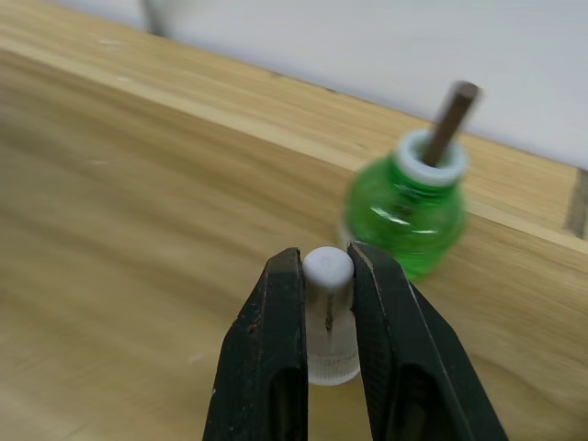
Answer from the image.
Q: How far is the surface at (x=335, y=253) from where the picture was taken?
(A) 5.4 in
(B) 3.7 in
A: (B) 3.7 in
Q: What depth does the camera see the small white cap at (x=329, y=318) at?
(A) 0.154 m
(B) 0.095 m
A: (B) 0.095 m
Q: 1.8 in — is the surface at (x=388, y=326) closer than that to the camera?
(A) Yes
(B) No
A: (B) No
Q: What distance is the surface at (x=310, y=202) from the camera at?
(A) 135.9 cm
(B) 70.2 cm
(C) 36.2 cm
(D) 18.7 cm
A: (D) 18.7 cm
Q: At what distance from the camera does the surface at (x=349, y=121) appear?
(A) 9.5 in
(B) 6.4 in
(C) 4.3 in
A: (A) 9.5 in
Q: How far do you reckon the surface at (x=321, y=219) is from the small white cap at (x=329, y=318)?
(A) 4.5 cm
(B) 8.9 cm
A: (B) 8.9 cm
